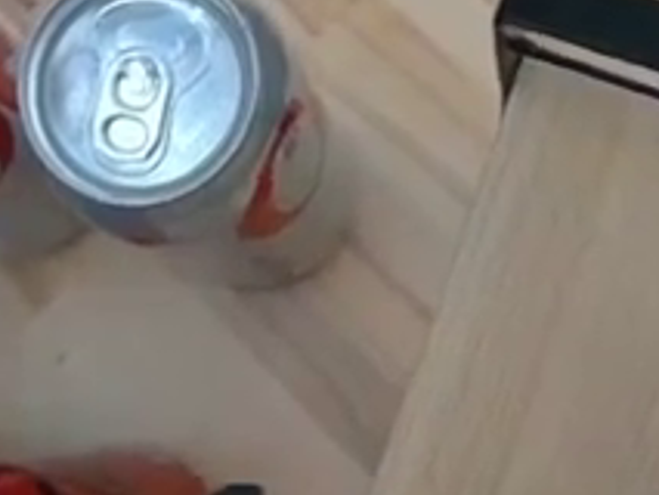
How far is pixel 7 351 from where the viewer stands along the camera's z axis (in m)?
0.356

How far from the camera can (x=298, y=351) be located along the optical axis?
339mm

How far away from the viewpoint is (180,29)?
0.759ft

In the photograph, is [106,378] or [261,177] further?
[106,378]

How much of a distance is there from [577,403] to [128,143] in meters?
0.114

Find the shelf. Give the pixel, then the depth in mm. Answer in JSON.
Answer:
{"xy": [598, 403], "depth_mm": 179}

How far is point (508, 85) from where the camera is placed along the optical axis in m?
0.194

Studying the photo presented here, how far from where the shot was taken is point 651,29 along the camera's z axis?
0.154m

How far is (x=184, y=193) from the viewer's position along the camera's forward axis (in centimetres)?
22.5

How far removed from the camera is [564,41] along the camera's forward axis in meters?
0.157

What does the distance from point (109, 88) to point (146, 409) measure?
145 mm

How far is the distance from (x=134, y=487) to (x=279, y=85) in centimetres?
12.2

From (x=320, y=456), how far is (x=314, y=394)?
0.021m

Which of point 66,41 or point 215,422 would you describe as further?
point 215,422

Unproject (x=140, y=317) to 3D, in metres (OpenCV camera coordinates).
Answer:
(-0.063, 0.024, 0.350)

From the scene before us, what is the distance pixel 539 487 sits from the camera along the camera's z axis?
17.9 centimetres

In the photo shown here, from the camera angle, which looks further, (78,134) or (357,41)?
(357,41)

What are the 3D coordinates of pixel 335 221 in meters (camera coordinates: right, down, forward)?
(0.003, -0.008, 0.325)
